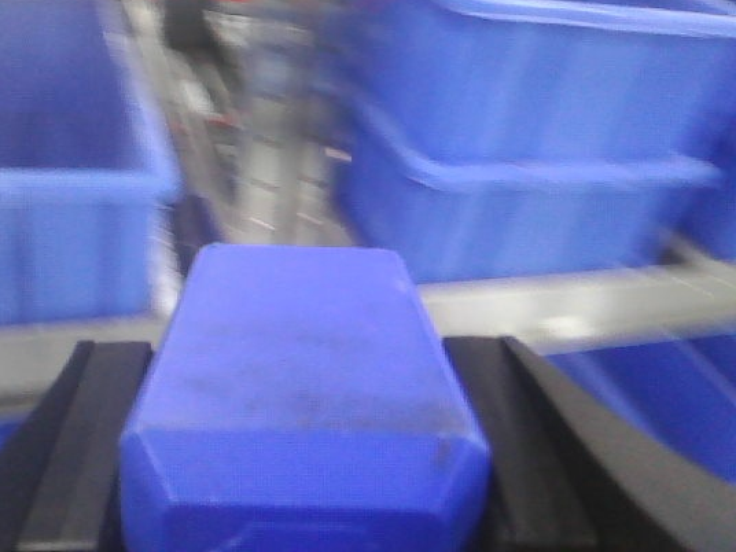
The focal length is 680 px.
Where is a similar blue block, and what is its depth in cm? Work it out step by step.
Position in the image: (297, 375)
Edge pixels: (138, 398), (466, 398)
Span in pixels = 466 - 138 = 328 px
Physical span ≈ 4.1 cm
Distance = focal length · physical span / span in pixels = 680 · 4.1 / 328 = 8.5 cm
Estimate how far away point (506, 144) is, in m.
0.673
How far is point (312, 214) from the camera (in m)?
0.743
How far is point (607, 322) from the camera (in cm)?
80.0
